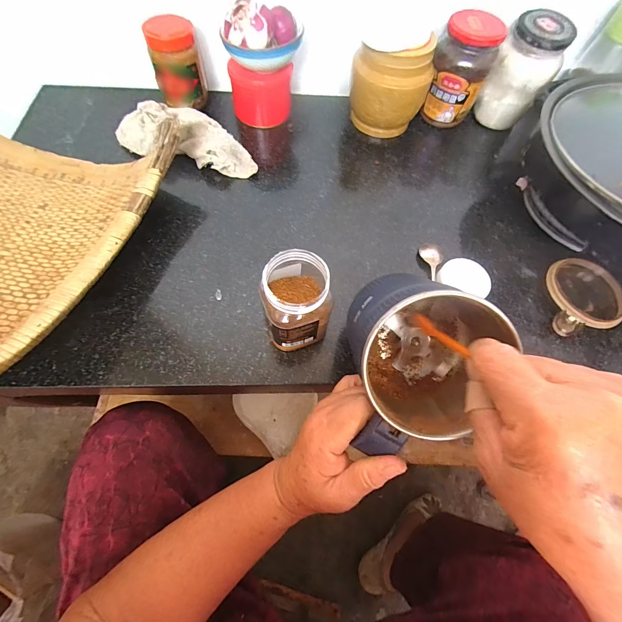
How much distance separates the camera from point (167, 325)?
1.263 ft

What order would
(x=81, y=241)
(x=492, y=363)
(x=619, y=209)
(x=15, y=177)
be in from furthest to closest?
(x=15, y=177) > (x=81, y=241) > (x=619, y=209) > (x=492, y=363)

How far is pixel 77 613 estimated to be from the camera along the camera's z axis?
0.884 feet

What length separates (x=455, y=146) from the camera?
54.2 cm

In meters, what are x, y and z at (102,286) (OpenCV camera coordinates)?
(-0.259, -0.030, 0.392)

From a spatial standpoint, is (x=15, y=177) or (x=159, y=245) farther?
(x=15, y=177)

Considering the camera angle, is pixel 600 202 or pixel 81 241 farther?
pixel 81 241

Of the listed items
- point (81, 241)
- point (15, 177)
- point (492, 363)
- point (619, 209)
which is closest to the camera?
point (492, 363)

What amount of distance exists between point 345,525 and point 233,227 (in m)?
0.706

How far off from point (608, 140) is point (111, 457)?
2.447 feet

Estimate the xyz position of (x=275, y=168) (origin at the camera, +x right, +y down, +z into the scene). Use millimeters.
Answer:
(-56, -226, 499)

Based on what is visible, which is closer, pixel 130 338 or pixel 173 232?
pixel 130 338

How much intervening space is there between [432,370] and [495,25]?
1.703 ft

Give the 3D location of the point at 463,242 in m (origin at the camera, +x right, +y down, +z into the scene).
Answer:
(0.216, -0.098, 0.448)

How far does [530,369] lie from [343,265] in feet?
0.952

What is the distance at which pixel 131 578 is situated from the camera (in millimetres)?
279

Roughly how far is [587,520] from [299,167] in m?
0.506

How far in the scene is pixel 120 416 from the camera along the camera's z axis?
36.2cm

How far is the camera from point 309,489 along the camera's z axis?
249 mm

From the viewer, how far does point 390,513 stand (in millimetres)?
729

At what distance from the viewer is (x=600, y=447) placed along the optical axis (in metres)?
0.127

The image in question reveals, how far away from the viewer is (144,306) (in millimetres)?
394

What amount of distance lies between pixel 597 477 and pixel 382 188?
1.442ft
